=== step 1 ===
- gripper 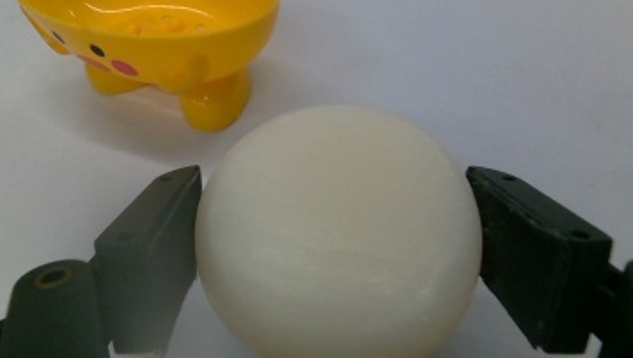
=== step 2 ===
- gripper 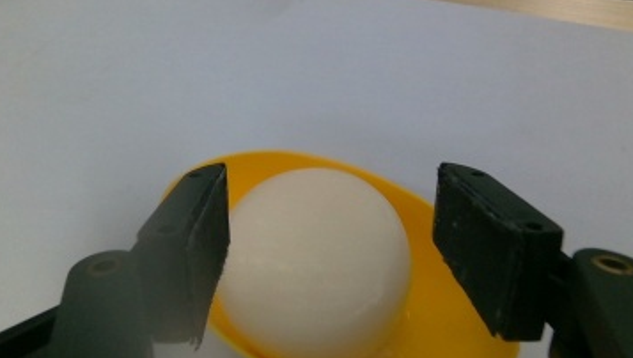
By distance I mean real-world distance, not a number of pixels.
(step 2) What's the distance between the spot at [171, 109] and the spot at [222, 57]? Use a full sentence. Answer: The straight-line distance between the spot at [171, 109] and the spot at [222, 57] is 6.1 cm.
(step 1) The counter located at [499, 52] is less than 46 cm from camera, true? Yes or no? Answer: Yes.
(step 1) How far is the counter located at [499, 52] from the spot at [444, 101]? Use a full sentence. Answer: The actual distance between the counter located at [499, 52] and the spot at [444, 101] is close to 4.6 cm.
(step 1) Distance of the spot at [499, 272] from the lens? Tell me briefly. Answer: The spot at [499, 272] is at a depth of 8.3 cm.
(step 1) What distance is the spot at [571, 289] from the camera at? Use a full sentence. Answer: Measured from the camera, the spot at [571, 289] is 6.8 cm away.
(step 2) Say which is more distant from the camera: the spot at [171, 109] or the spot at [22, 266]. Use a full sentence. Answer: Of the spot at [171, 109] and the spot at [22, 266], the more remote from the camera is the spot at [171, 109].
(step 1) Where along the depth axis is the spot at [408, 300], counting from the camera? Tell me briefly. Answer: The depth of the spot at [408, 300] is 6.7 cm.
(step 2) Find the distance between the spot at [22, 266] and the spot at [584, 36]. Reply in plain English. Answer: Straight-line distance, the spot at [22, 266] to the spot at [584, 36]: 38.0 cm.
